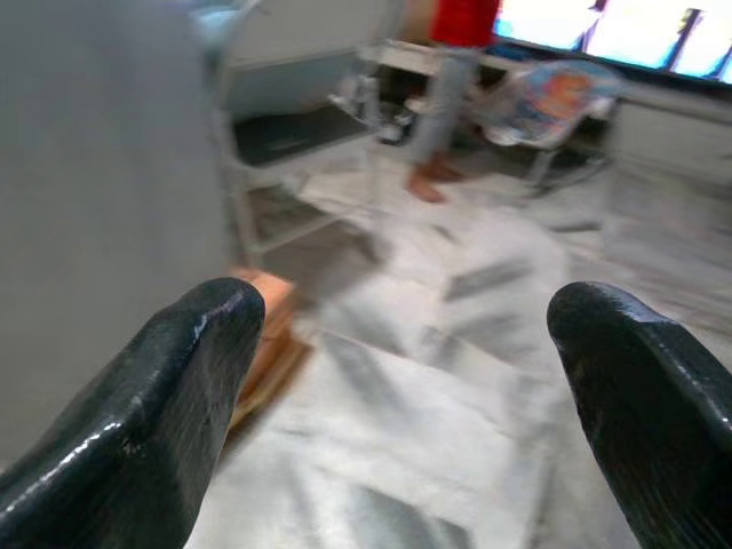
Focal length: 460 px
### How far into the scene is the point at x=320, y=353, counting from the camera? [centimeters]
around 105.0 centimetres

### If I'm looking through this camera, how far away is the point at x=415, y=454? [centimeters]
around 89.2 centimetres

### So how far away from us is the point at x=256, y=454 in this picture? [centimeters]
around 86.3 centimetres

